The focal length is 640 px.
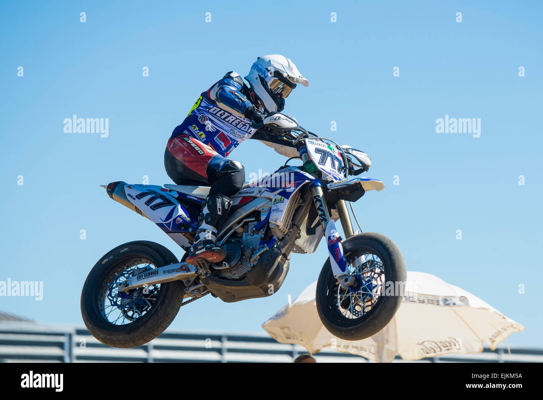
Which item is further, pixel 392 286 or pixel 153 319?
pixel 153 319

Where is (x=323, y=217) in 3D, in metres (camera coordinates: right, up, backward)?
(0.49, -0.17, -6.09)

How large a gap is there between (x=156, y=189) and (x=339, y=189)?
2.16 m

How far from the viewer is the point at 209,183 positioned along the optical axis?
7.14m

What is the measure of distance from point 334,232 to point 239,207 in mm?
1184

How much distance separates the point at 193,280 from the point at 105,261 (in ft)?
3.37

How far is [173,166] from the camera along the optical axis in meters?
7.17

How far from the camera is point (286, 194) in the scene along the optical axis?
20.6 feet

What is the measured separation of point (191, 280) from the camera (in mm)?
6707

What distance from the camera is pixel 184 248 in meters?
6.93

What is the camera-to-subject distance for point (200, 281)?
6688 mm

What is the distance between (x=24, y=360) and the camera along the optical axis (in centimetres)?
867

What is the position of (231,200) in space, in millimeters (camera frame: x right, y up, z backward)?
(-420, -4, -6742)

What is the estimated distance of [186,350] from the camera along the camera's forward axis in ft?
32.6

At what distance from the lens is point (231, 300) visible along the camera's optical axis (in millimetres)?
6602

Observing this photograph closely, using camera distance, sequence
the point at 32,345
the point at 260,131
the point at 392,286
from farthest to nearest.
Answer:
1. the point at 32,345
2. the point at 260,131
3. the point at 392,286

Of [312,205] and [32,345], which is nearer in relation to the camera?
[312,205]

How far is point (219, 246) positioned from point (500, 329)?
4923 mm

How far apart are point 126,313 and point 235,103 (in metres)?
2.51

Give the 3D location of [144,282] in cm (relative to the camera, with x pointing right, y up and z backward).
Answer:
(-131, -85, -657)

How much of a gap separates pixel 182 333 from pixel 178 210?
3.64 meters
